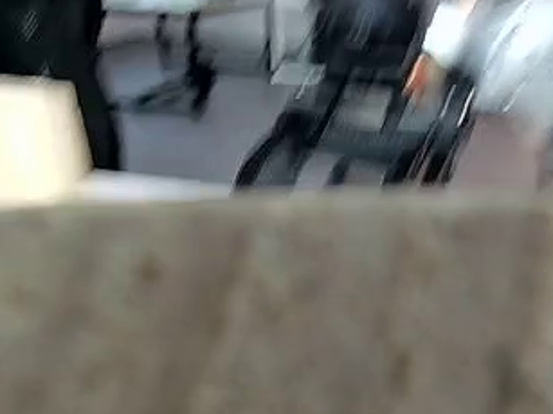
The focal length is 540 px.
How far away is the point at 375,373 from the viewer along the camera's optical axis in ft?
0.154

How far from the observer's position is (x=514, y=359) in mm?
46

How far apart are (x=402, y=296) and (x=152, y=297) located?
0.023 meters

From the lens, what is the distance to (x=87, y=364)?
49mm

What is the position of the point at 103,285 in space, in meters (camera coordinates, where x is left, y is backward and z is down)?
(0.016, -0.051, 0.007)

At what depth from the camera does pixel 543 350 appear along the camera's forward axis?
0.046 metres

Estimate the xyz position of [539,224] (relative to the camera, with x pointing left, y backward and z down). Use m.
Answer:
(-0.024, -0.049, 0.002)

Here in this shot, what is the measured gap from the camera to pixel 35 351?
5.0 centimetres

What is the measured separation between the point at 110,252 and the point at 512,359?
0.038m

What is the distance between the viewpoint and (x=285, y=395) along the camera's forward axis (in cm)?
4.7

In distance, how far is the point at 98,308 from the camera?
0.051 metres

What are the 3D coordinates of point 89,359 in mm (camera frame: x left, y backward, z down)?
(17, -50, 14)

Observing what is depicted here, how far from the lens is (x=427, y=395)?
1.82 inches

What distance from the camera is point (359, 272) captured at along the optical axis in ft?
0.159
